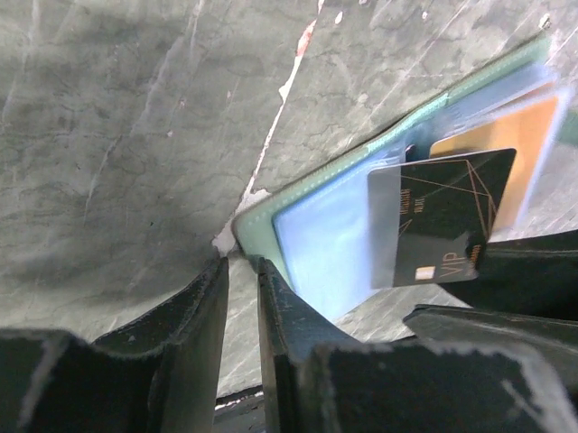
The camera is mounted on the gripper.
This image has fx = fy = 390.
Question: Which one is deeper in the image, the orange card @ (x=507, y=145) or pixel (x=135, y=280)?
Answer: the orange card @ (x=507, y=145)

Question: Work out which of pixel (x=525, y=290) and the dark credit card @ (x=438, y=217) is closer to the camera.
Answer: the dark credit card @ (x=438, y=217)

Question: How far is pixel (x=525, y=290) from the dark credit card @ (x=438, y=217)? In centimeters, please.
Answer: 7.1 cm

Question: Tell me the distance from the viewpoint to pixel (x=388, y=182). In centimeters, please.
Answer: 16.1 cm

